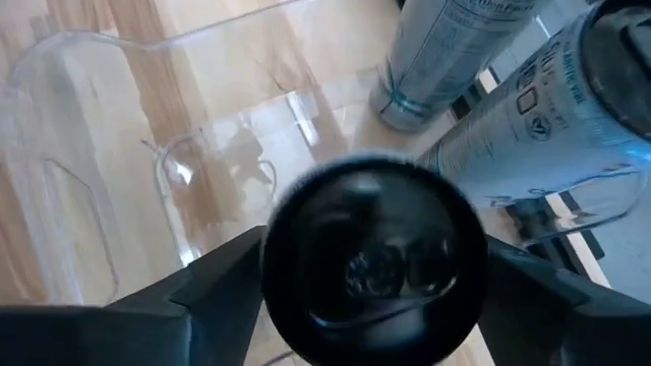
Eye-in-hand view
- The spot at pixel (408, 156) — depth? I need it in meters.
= 0.250
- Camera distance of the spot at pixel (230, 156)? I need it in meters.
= 0.243
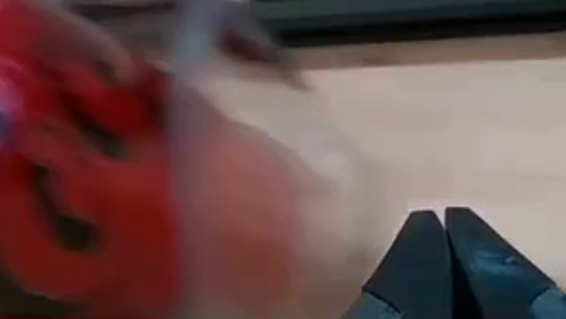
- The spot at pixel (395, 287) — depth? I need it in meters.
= 0.076
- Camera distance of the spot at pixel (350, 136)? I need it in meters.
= 0.184
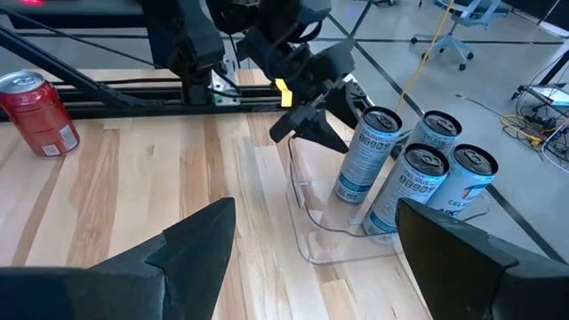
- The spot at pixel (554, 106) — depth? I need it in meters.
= 2.326
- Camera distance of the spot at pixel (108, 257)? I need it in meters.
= 0.369
